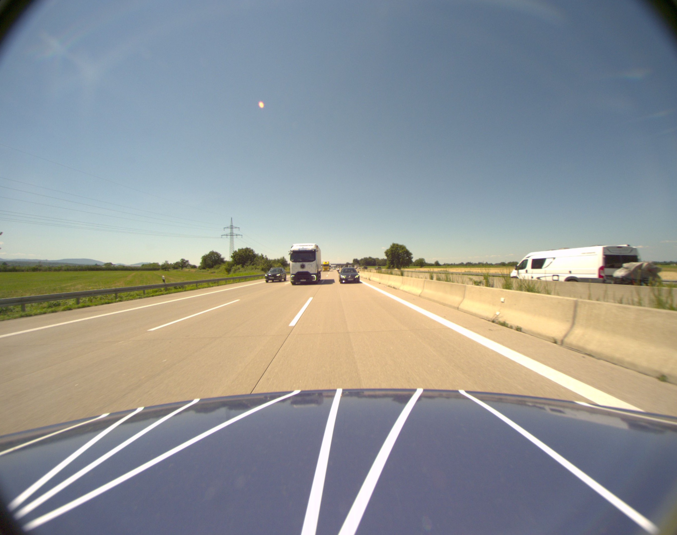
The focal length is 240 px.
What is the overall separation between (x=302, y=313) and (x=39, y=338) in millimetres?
7112

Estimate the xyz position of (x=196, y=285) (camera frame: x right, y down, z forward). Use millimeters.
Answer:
(-12925, 1416, 21492)

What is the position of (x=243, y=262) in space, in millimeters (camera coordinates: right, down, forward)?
(-32064, -2675, 78706)

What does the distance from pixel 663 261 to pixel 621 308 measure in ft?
25.3

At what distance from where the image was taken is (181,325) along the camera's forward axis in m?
7.34

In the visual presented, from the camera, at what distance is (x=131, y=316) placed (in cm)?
920

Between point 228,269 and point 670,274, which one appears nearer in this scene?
point 670,274

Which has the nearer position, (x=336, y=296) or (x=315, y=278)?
(x=336, y=296)

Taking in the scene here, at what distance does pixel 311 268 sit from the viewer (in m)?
21.7

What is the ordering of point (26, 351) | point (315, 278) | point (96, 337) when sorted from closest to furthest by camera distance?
point (26, 351) → point (96, 337) → point (315, 278)

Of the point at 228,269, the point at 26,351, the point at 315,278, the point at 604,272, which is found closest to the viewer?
the point at 26,351

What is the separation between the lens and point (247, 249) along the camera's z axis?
7874 cm

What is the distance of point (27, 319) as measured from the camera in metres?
9.19

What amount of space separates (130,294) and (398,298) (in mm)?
19219

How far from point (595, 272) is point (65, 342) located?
66.8 ft

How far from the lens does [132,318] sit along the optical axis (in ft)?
28.9

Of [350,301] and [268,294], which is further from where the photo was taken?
[268,294]

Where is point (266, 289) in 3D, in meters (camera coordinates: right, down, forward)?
(-5.80, 1.54, 18.72)

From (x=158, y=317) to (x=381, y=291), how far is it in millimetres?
11249

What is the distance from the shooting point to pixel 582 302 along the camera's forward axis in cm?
615

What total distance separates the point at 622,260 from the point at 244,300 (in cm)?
1802

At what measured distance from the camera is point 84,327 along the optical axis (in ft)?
25.1

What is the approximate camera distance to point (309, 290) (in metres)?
17.0
